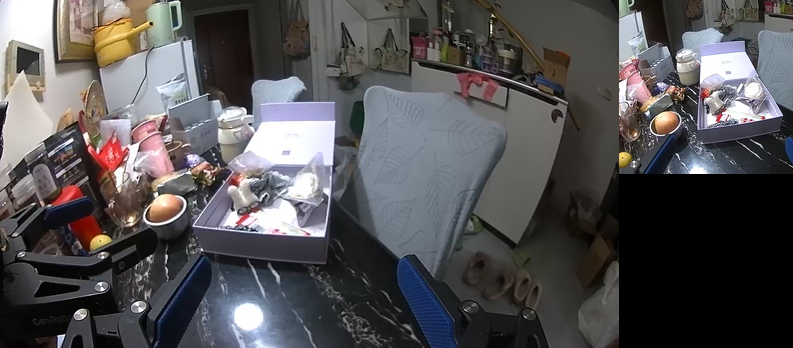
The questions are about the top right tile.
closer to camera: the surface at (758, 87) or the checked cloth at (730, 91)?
The surface at (758, 87) sits closer.
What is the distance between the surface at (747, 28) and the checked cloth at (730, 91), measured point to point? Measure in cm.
Straight line: 214.0 cm.
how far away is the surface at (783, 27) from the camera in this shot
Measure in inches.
I'd estimate 53.6 in.
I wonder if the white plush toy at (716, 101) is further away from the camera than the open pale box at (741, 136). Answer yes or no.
yes
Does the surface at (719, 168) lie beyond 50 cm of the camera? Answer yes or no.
no
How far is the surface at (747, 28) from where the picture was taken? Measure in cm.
Looks like 220.5 cm.
